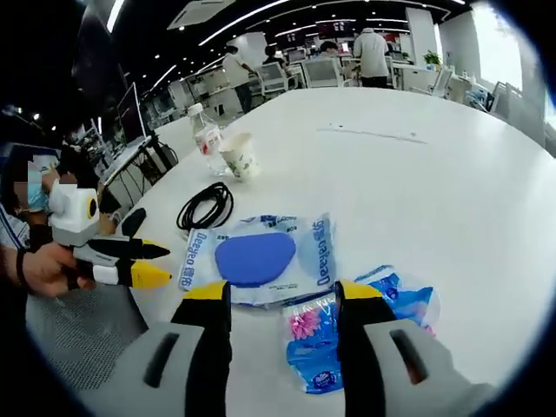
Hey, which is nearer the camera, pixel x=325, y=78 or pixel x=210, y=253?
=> pixel x=210, y=253
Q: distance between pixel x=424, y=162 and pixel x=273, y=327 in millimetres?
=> 357
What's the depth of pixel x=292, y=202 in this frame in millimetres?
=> 280
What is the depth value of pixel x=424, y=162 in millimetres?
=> 259
